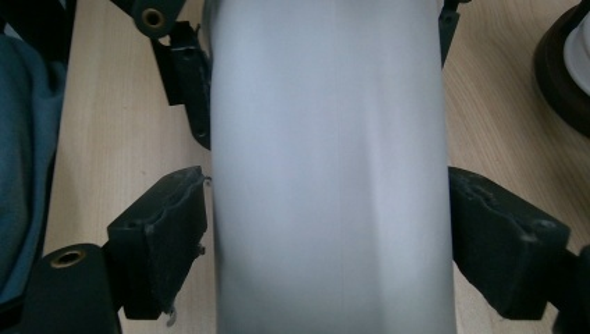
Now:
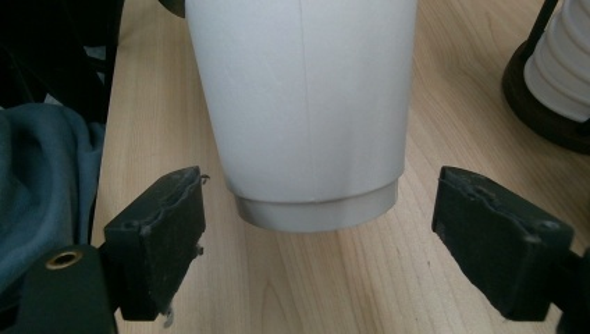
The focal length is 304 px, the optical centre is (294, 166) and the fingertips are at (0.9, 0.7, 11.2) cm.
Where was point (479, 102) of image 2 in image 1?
[505, 78]
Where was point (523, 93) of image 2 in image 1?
[560, 74]
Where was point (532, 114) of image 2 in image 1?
[565, 100]
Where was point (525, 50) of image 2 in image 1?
[570, 21]
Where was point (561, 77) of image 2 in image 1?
out of view
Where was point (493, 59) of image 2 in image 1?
[527, 28]
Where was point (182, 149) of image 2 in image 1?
[160, 106]
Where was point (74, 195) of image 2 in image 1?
[27, 150]
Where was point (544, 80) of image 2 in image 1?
[589, 59]
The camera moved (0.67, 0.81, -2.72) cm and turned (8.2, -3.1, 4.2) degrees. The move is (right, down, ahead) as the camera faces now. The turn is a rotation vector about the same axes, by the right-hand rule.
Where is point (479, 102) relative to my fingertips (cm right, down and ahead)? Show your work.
In image 1: (505, 78)
Lens distortion: small
Corrected for the turn = (505, 78) rotated by (-8.2, 3.1, -4.2) degrees = (517, 105)
Parallax in x = 517 - 479 = 38 px
Pixels from centre = 517 - 294 = 223 px
Depth = (focal length * move right - pixels from centre * move ahead) / parallax = (304 * 0.67 - 223 * (-2.72)) / 38 = (203.68 - (-606.56)) / 38 = 810.24 / 38 = 21.3 cm
Right of the camera: about 13.1 cm
Down from the camera: about -4.6 cm
Offset = (right, down, depth) - fingertips = (13.1, -4.6, 21.3) - (0.9, 0.7, 11.2) = (12.2, -5.3, 10.1) cm
Between the fingers? no
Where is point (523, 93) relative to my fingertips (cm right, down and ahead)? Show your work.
In image 1: (560, 74)
Lens distortion: small
Corrected for the turn = (560, 74) rotated by (-8.2, 3.1, -4.2) degrees = (573, 97)
Parallax in x = 573 - 523 = 50 px
Pixels from centre = 573 - 294 = 279 px
Depth = (focal length * move right - pixels from centre * move ahead) / parallax = (304 * 0.67 - 279 * (-2.72)) / 50 = (203.68 - (-758.88)) / 50 = 962.56 / 50 = 19.3 cm
Right of the camera: about 14.8 cm
Down from the camera: about -4.7 cm
Offset = (right, down, depth) - fingertips = (14.8, -4.7, 19.3) - (0.9, 0.7, 11.2) = (13.9, -5.4, 8.1) cm
Between the fingers? no
